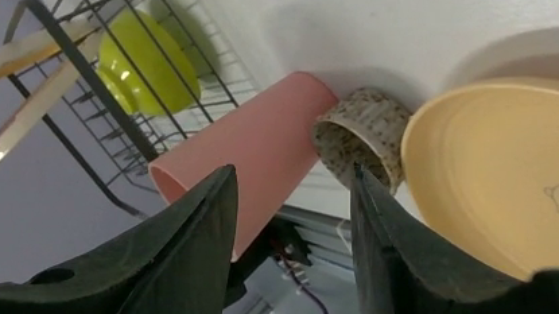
Input: Would you be wrong to say the yellow-orange plate at column 538, row 174 is in neither the centre nor the right of the picture?
Output: yes
Input: Which border of the frame, left or right, lies furthest from the yellow-orange plate at column 538, row 174?
Output: left
Input: If someone looks at a mirrored copy of this photo, which side, right or left, should they search for the yellow-green bowl at column 167, row 70?
Output: right
